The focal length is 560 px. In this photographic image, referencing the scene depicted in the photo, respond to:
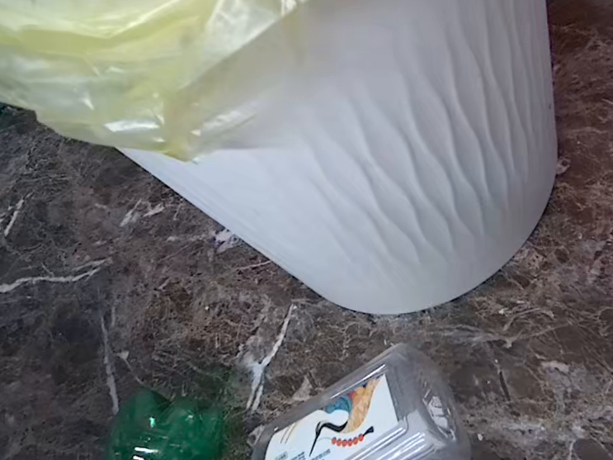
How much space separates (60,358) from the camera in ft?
1.639

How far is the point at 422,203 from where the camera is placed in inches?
10.25

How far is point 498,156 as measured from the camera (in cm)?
26.4

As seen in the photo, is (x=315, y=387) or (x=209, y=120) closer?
(x=209, y=120)

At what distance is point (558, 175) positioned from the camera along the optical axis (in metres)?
0.350

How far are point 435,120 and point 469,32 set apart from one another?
0.119 ft

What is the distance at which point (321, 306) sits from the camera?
0.398m

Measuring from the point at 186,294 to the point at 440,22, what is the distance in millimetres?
328

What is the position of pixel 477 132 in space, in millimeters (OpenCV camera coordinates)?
(78, -41, 242)

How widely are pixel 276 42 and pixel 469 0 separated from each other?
8.2 centimetres

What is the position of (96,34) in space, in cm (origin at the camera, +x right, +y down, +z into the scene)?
(-5.4, -5.0, 16.8)

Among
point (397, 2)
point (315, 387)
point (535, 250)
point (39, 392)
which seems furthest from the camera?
point (39, 392)

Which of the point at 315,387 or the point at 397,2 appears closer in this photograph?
the point at 397,2

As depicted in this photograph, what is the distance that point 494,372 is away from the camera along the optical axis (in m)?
0.313

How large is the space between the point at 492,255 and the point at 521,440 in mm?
100

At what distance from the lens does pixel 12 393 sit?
0.507 metres

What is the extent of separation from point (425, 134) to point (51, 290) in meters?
0.420

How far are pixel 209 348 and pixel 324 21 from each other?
0.303 m

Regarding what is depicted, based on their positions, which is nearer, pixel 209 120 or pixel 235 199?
pixel 209 120

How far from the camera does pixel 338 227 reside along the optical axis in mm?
264

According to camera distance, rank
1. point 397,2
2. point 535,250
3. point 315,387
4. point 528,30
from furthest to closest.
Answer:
point 315,387 → point 535,250 → point 528,30 → point 397,2

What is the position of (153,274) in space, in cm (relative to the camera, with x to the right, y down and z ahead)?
(-11.5, 3.4, 49.6)

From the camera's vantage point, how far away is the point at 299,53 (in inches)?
6.59
